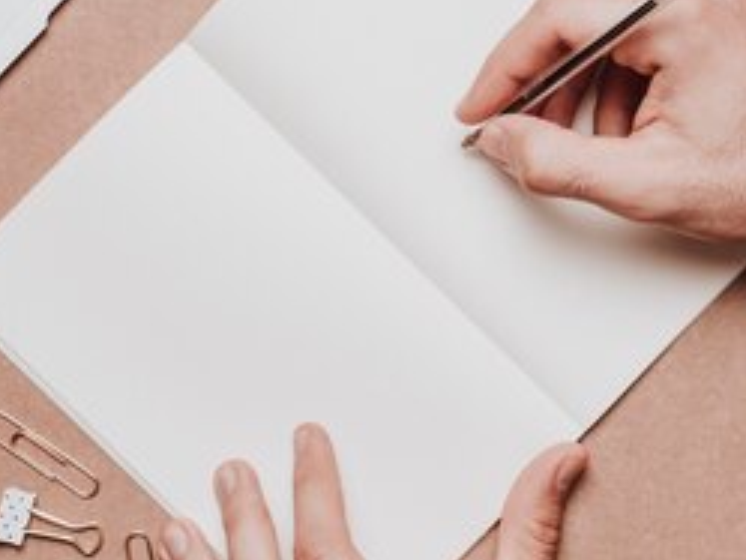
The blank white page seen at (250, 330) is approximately 15.5 cm in width.
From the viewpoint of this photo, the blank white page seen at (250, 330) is 79.6 cm away.
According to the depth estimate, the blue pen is 76.8 cm from the camera.
